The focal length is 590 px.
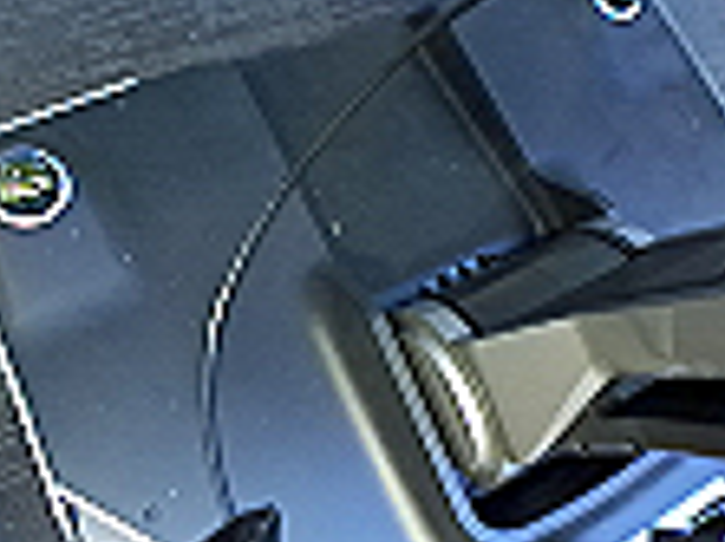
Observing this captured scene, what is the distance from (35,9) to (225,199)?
1.506 feet

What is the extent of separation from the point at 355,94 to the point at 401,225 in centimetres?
12.9

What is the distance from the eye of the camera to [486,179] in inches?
20.41

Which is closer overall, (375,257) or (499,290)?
(499,290)

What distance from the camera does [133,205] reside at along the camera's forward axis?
41.4cm

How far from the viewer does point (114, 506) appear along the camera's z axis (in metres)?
0.359

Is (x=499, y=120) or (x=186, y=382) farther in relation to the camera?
(x=499, y=120)

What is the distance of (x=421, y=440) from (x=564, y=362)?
0.143m

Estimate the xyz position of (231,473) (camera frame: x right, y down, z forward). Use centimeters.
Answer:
(-8.6, 13.3, 37.8)

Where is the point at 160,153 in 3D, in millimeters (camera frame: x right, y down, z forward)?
(-148, -86, 429)

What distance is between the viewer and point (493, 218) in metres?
0.508

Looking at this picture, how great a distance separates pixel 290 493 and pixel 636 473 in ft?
0.811

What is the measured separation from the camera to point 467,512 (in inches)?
14.94

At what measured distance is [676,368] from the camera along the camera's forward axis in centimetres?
23.0

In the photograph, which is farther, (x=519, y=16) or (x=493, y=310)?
(x=519, y=16)

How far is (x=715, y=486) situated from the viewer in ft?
1.461

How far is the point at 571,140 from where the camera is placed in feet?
1.699

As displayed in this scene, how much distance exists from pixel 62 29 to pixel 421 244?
526 mm

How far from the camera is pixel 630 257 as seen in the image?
36.3 cm

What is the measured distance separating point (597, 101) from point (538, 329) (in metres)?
0.338

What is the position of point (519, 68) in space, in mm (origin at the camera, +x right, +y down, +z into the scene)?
(139, -180, 528)
